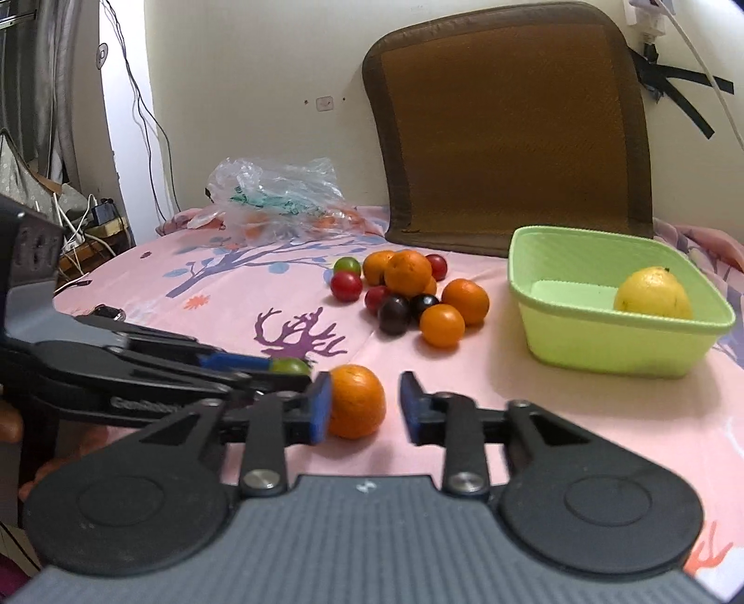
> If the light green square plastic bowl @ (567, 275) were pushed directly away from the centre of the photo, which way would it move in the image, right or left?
right
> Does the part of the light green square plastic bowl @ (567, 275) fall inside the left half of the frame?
no
